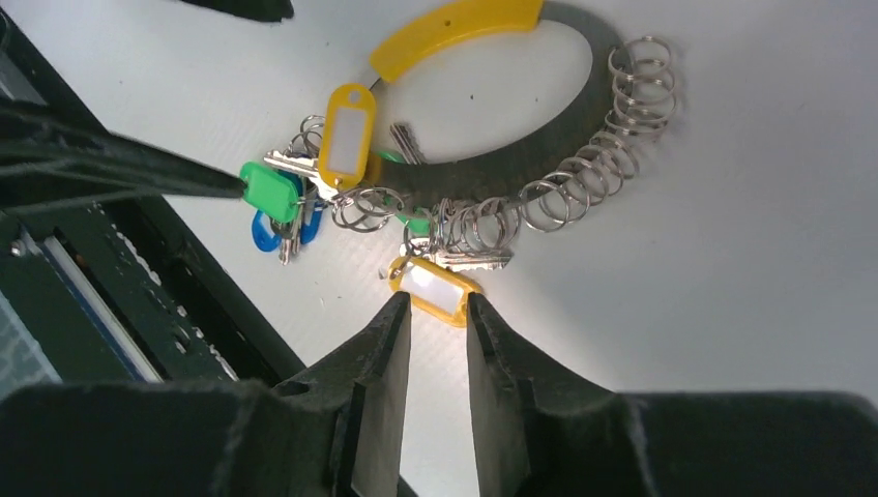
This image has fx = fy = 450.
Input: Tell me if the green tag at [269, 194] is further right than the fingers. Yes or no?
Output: no
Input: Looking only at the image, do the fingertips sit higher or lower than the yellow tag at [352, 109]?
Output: lower
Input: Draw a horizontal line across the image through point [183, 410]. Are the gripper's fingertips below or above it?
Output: above
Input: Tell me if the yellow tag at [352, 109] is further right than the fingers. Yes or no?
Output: no
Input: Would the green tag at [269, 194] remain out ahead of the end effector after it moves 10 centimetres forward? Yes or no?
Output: no
